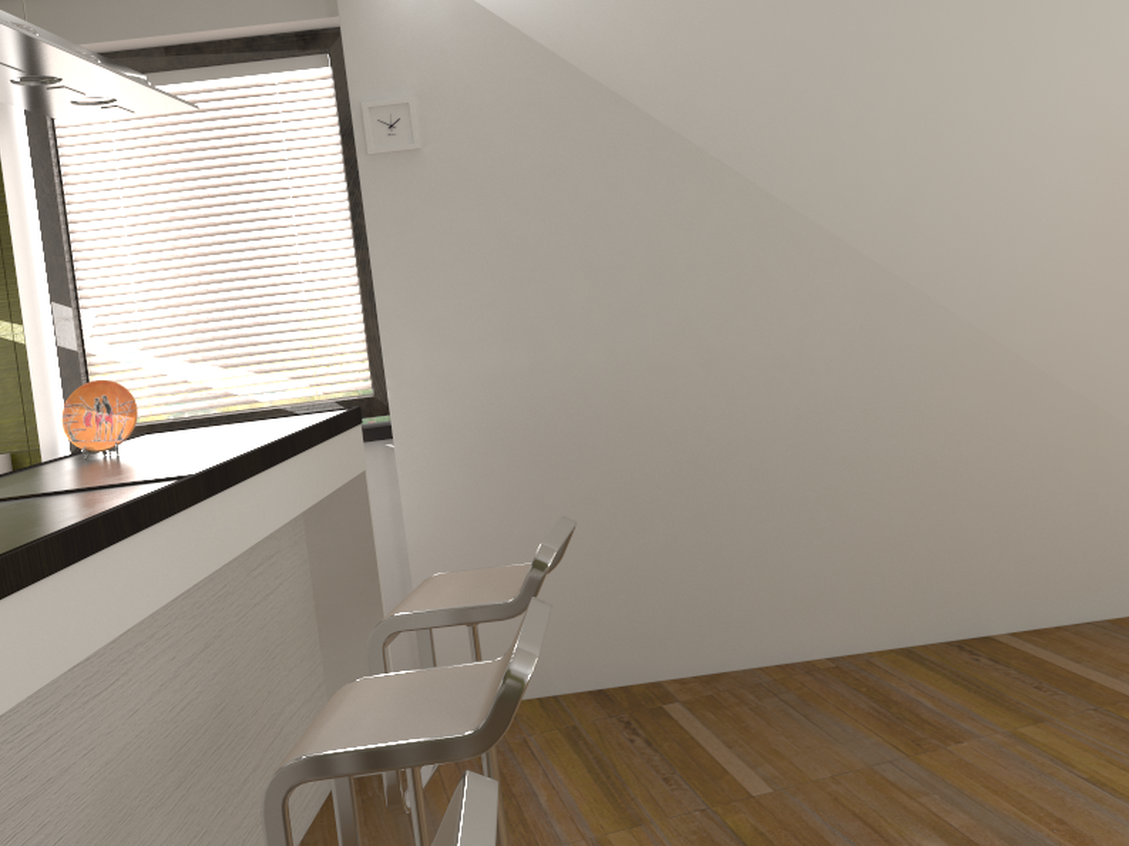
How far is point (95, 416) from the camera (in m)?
3.17
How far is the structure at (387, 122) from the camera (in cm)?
437.9
